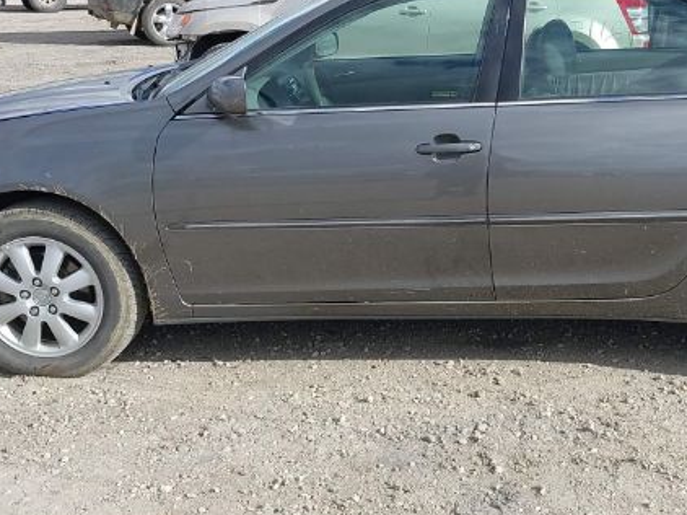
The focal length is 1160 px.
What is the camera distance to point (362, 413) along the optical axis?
13.9 feet

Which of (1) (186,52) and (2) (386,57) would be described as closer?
(2) (386,57)

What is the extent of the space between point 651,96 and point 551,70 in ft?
1.28

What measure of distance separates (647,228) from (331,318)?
1291mm

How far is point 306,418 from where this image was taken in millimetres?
4230

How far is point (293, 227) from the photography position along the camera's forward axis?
4358mm

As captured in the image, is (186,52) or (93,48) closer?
(186,52)

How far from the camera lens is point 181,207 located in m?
4.41

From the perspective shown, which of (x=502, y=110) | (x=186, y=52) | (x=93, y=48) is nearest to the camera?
(x=502, y=110)

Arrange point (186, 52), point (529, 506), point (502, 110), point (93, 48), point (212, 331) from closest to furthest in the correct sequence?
point (529, 506) < point (502, 110) < point (212, 331) < point (186, 52) < point (93, 48)

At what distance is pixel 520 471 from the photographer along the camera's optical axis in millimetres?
3746

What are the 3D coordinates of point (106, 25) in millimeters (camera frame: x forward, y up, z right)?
(22029, 4289, -4334)

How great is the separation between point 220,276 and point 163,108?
0.67 m

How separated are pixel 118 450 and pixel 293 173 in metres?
1.15

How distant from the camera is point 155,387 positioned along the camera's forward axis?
15.1 ft

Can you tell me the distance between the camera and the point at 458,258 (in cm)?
432

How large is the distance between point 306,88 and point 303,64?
0.09m

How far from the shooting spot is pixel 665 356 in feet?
15.3

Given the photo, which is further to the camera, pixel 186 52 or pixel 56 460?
pixel 186 52

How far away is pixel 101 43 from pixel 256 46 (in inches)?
581

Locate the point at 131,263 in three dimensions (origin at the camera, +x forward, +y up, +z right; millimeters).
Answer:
(4568, -21, -804)

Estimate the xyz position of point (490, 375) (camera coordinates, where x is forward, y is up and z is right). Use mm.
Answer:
(4538, -464, 579)

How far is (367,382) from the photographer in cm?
453
